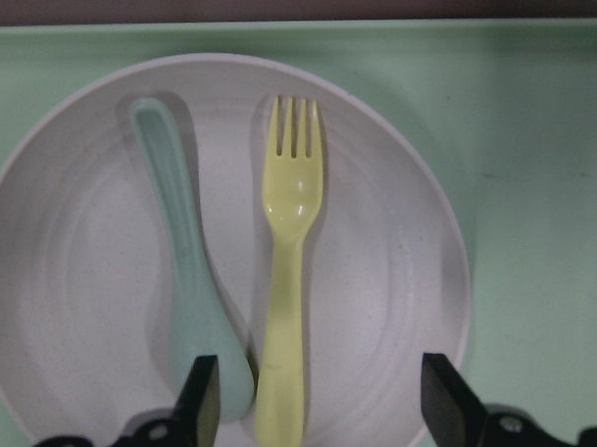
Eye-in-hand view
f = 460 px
* **side shift to align with the spoon at <201, 331>:** Left: 2 in.
* **claw tip to the fork at <293, 163> distance:** 3 in.
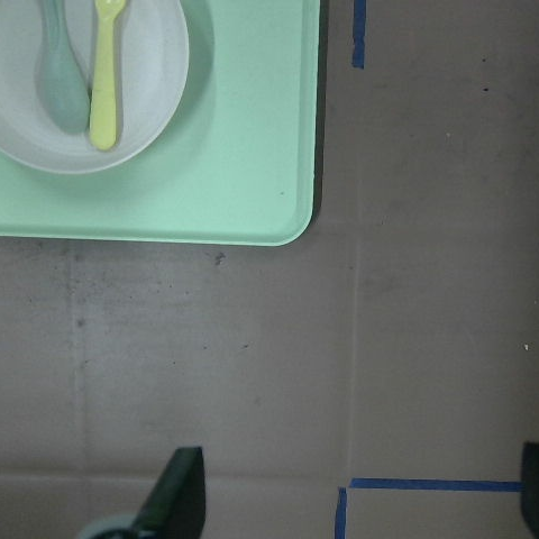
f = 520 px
* **side shift to align with the spoon at <63, 89>:** Left: 9 in.
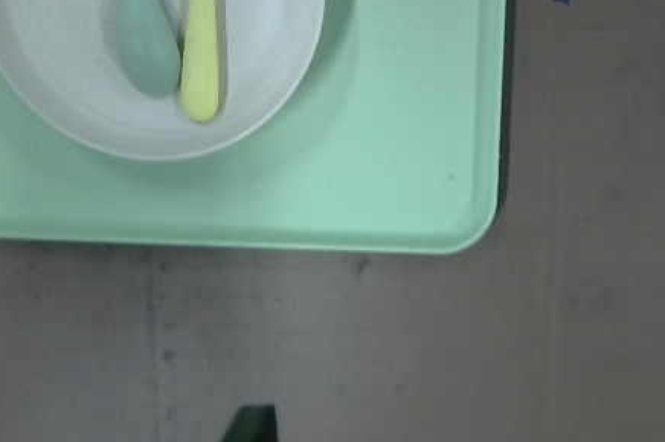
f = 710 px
* **side shift to align with the grey-green spoon at <147, 43>:** Left: 7 in.
